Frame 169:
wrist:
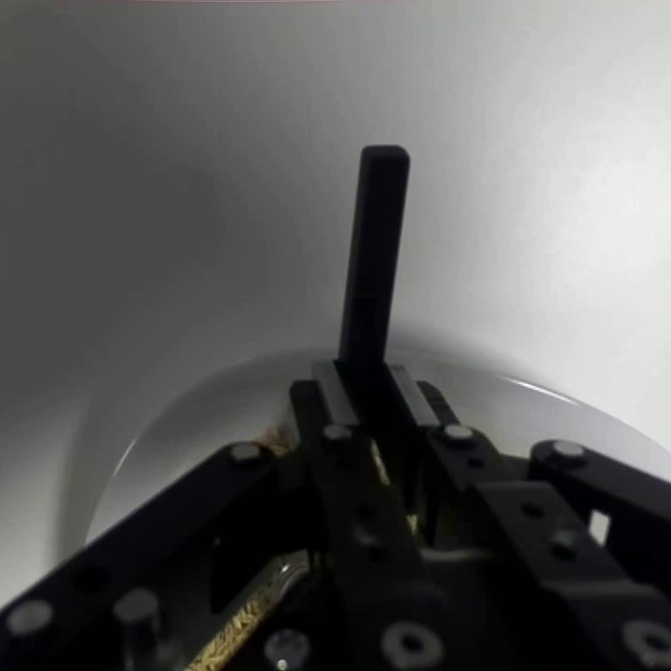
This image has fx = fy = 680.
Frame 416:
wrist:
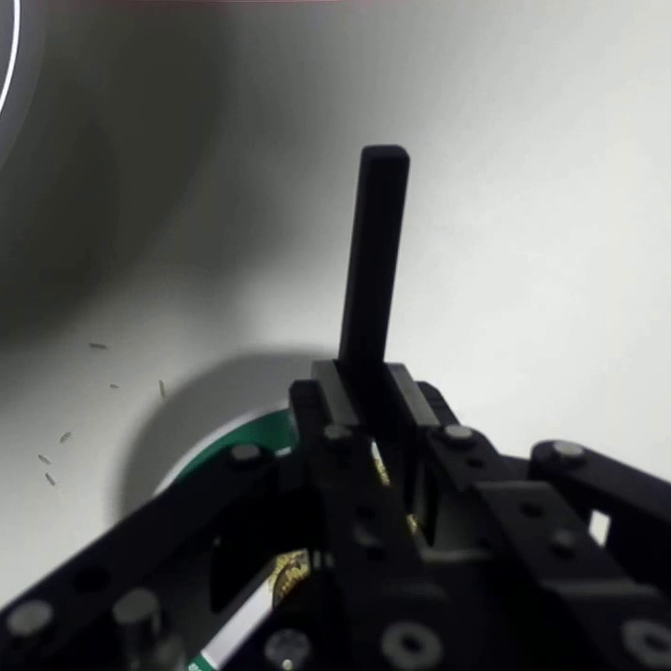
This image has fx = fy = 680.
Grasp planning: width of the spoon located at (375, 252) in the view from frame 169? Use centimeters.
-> 1.1 cm
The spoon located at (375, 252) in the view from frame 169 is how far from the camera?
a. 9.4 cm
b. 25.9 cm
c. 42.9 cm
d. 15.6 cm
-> d
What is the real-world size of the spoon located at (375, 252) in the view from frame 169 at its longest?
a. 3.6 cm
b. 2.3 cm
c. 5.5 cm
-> c
